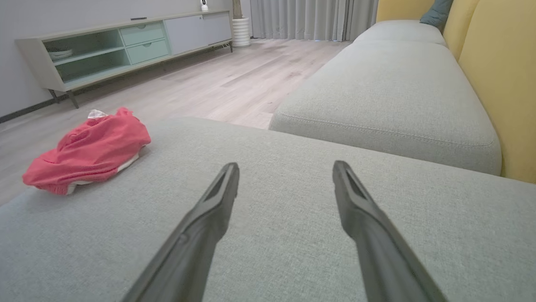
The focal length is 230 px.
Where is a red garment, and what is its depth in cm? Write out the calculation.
Position in the image: (102, 144)
Endpoints: (69, 132), (103, 181)
Size in the image = √((103 - 69)² + (181 - 132)²) = 60 px
Actual size ≈ 9.7 cm
Depth = focal length · actual size / size in the image = 230 · 9.7 / 60 = 37.2 cm
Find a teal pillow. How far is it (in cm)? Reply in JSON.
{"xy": [434, 18], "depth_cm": 181.7}
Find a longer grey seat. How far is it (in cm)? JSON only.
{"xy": [491, 227], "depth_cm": 24.9}
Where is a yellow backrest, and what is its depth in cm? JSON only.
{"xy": [522, 52], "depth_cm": 52.5}
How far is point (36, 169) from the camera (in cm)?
32.7
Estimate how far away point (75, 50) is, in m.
1.724
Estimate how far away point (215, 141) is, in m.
0.455
